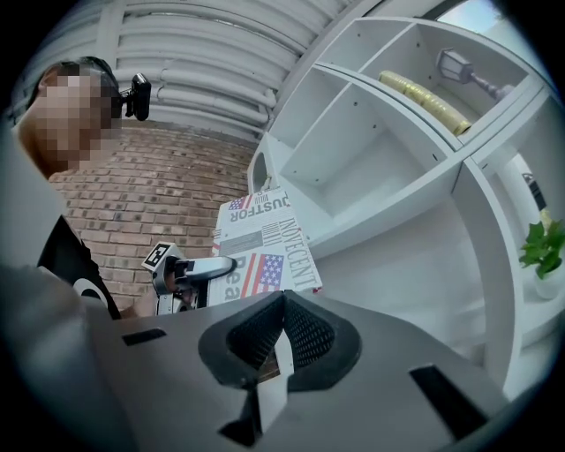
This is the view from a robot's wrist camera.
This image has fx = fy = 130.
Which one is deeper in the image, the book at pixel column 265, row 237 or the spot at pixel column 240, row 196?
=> the spot at pixel column 240, row 196
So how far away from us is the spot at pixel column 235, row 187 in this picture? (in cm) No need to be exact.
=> 87 cm
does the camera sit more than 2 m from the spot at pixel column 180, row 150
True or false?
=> false
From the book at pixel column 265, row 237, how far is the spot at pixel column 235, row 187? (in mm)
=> 763 mm
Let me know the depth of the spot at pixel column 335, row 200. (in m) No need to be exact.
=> 0.55 m
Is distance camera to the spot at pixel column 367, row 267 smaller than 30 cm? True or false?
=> false
